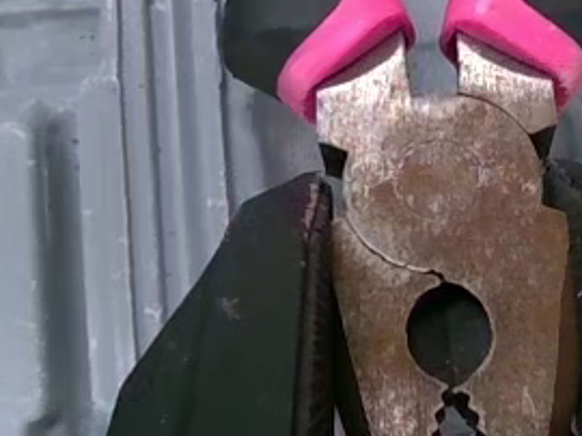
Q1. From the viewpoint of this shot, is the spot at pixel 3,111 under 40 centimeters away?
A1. Yes.

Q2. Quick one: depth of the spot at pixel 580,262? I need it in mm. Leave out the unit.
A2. 81

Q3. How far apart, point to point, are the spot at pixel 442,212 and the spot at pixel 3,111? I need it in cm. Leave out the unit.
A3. 8.9

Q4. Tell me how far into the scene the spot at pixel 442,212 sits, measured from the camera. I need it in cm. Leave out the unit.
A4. 8.5

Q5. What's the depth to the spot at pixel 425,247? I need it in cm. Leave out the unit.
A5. 8.5

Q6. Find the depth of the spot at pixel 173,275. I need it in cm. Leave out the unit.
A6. 13.2

